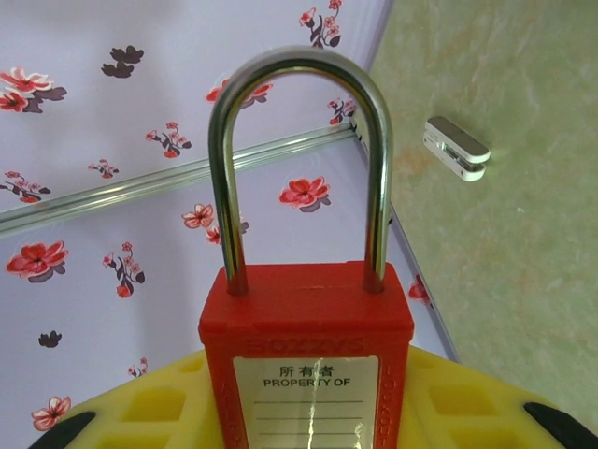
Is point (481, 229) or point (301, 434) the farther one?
point (481, 229)

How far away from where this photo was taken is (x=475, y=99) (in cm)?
42.8

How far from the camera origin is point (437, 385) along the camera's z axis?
2.79 inches

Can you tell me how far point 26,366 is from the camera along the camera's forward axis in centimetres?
69.3

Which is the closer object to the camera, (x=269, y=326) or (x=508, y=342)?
(x=269, y=326)

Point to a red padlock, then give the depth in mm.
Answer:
(306,346), 67 mm

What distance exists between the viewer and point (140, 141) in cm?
68.5

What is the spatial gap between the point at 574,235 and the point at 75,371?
2.722 feet

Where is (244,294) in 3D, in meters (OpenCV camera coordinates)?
(-0.012, 0.014, 0.075)

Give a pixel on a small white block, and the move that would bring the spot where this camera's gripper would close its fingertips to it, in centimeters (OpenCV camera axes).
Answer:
(456, 148), offset (18.8, -13.1, 35.1)

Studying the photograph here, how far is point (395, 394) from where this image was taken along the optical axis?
0.233 ft

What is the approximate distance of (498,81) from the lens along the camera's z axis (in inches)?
15.24

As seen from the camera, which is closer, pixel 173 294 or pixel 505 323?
pixel 505 323

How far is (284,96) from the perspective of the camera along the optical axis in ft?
2.314

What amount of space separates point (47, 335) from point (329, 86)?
2.437ft

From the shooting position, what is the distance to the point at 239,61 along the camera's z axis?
0.582 metres

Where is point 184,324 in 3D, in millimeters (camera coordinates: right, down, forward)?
(-238, 201, 737)

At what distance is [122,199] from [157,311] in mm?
258

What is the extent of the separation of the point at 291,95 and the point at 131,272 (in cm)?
48.9
